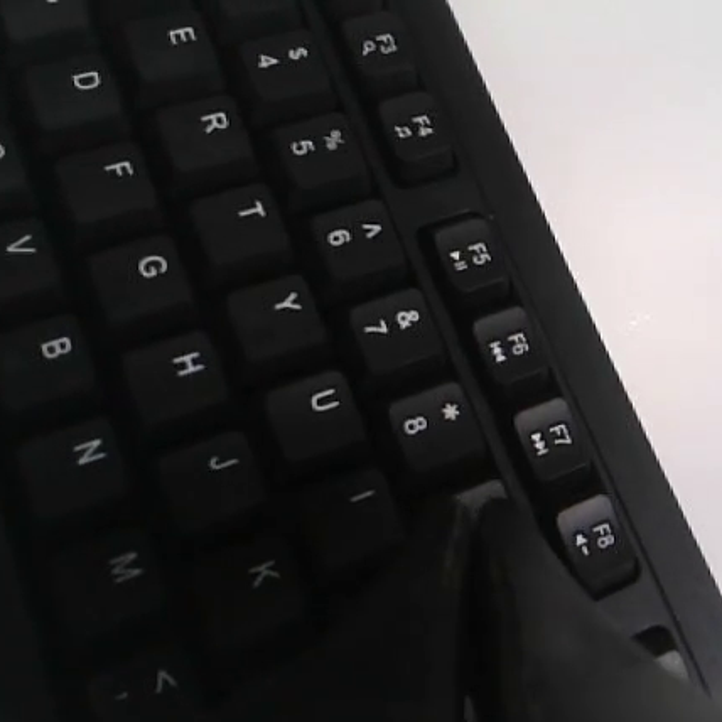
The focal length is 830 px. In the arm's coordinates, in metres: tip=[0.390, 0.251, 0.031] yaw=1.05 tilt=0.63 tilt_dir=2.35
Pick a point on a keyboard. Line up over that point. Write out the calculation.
Keyboard: pixel (255, 307)
Where the gripper would land: (445, 599)
Error right in the picture: about -0.034 m
Error up in the picture: about 0.050 m
Picture right, in the arm's axes = (cos(yaw), sin(yaw)) = (cos(1.05), sin(1.05)) = (0.498, 0.867)
Picture up, in the arm's axes = (-sin(yaw), cos(yaw)) = (-0.867, 0.498)
Move = error right * picture right + error up * picture up = -0.034 * (0.498, 0.867) + 0.050 * (-0.867, 0.498) = (-0.060, -0.005) m
New position = tip + move = (0.390, 0.251) + (-0.060, -0.005) = (0.330, 0.246) m
Distance to move = sqrt((-0.060)^2 + (-0.005)^2) = 0.060 m
Lined up before the move (within 0.02 m)? 0.060 >= 0.02, so no
